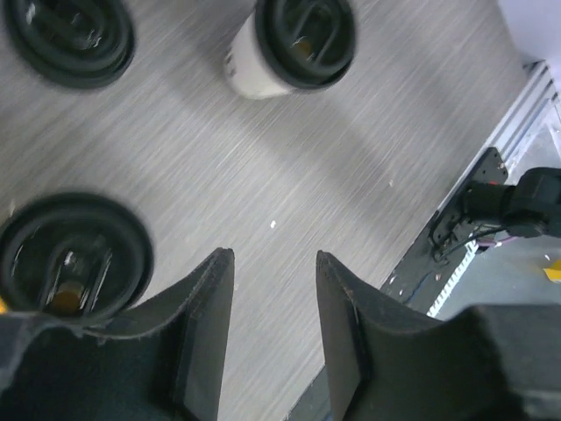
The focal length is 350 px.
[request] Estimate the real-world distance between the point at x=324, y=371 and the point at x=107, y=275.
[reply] 0.342 meters
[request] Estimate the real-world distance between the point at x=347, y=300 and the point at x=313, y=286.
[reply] 0.351 meters
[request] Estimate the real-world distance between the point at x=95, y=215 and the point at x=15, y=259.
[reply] 0.046 meters
